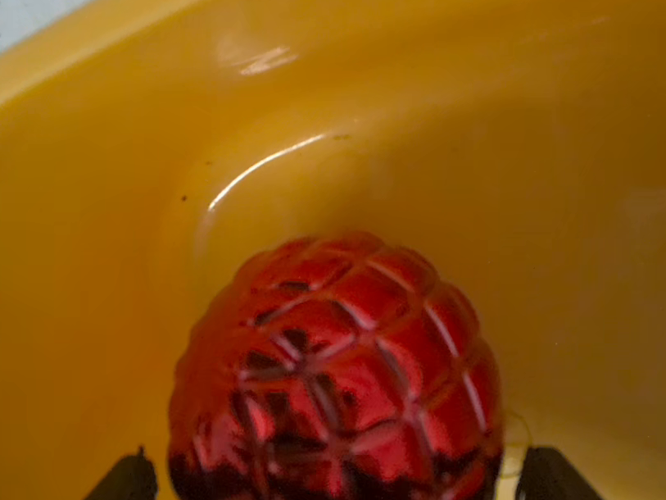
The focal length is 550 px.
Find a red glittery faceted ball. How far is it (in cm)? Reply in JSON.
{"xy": [334, 413], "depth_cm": 7.6}
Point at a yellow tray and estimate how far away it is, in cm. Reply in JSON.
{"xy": [531, 88], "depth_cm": 11.0}
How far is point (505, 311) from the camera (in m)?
0.116
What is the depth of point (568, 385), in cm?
11.3
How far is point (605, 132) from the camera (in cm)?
10.7
